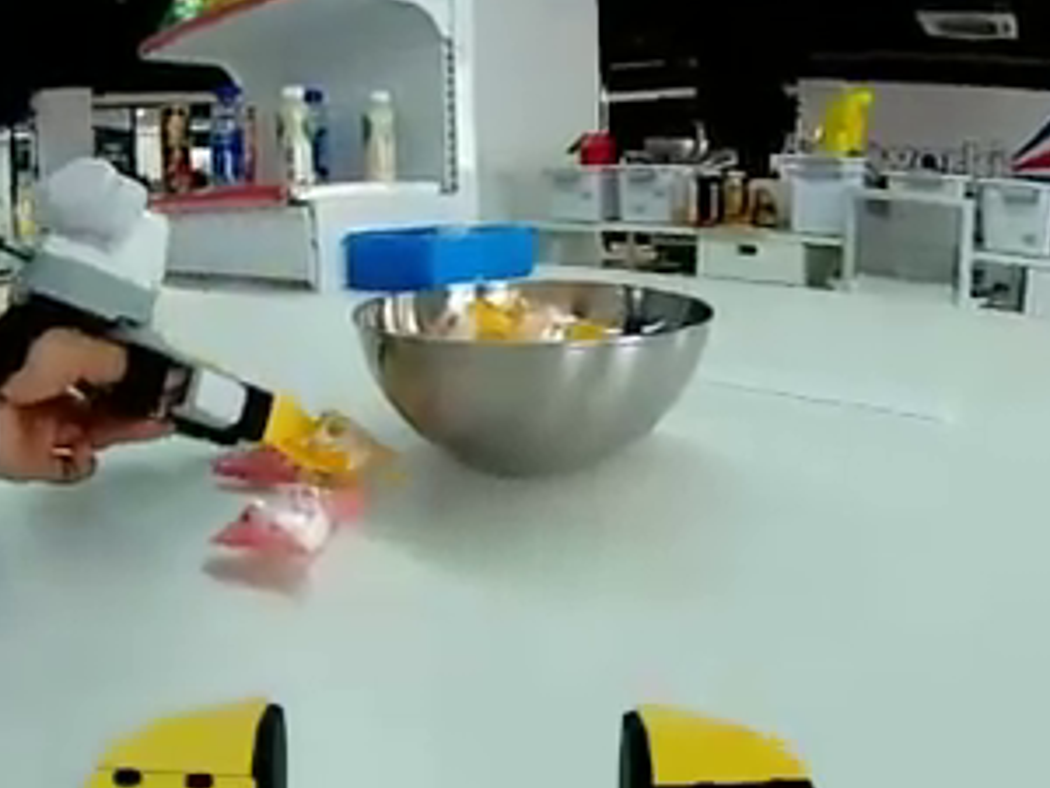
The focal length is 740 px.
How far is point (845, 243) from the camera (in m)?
2.156
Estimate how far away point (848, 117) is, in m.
2.142
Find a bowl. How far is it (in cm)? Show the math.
Pixel: (516, 408)
Edges: (376, 378), (691, 378)
Apparent size = 691 − 376 = 315 px
Real size ≈ 15.6 cm
Distance from the camera = focal length × real size ÷ apparent size = 740 × 15.6 ÷ 315 = 36.6 cm
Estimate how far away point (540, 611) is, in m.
0.271
